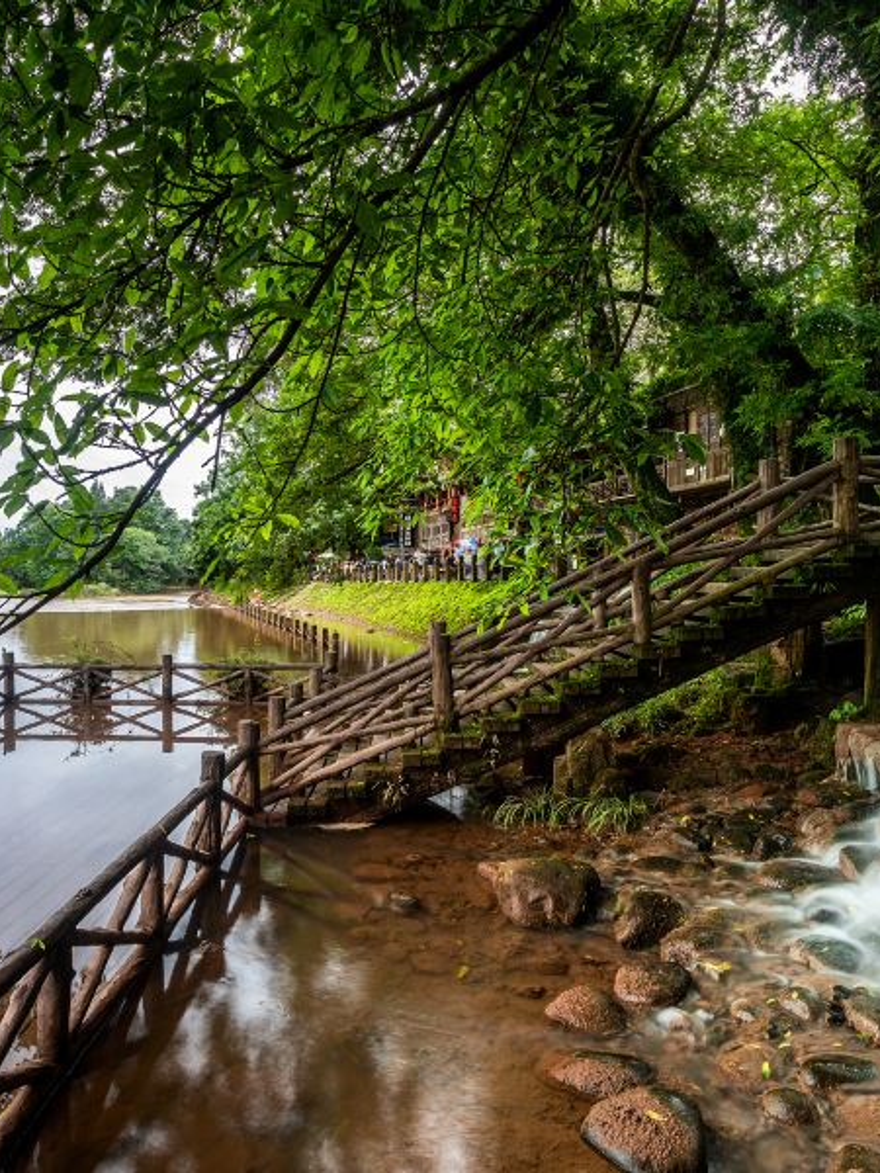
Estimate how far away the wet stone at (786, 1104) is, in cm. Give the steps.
Edges: (760, 1104), (818, 1109)
True size ≈ 30.2 cm
Size in pixels = sqrt((818 - 760)^2 + (1109 - 1104)^2) = 58 px
Focal length ≈ 750 px
Distance = focal length * true size / size in pixels = 750 * 30.2 / 58 = 390.5 cm
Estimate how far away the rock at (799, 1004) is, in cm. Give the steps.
Edges: (777, 1004), (827, 1004)
True size ≈ 31.0 cm
Size in pixels = 827 - 777 = 50 px
Distance = focal length * true size / size in pixels = 750 * 31.0 / 50 = 465.0 cm
